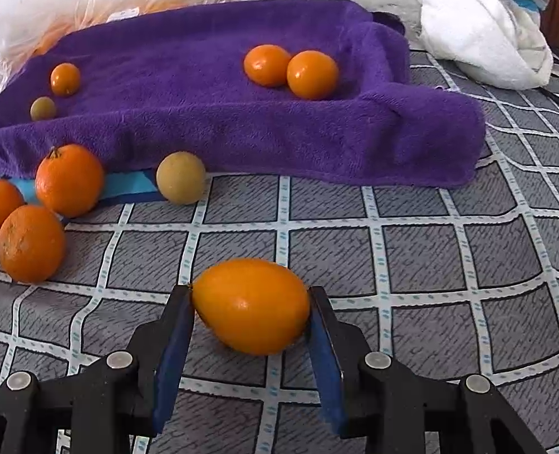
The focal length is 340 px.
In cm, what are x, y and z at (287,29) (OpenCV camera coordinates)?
(1.1, -18.9, 29.2)

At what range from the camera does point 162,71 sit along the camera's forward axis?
0.27 metres

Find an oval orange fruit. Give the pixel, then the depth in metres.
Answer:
[251, 304], 0.102 metres

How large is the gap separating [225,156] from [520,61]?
24.2 cm

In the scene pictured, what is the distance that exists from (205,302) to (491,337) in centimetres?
11.4

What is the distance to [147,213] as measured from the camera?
6.83 inches

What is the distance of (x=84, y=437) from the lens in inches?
1.95

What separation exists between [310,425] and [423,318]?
6.1 cm

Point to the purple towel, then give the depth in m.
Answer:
(186, 95), 0.236 m

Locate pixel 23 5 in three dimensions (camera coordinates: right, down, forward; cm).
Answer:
(-42.7, -37.4, 36.6)

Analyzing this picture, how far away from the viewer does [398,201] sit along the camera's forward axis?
0.544 feet

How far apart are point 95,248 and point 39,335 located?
2.16 inches

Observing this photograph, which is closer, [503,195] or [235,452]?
[235,452]

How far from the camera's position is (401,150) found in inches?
6.37

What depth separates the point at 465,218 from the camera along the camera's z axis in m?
0.15

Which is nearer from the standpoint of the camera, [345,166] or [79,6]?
[345,166]

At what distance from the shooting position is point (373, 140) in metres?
0.16

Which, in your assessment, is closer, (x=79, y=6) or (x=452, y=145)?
(x=452, y=145)

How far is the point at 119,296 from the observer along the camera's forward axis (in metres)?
0.14
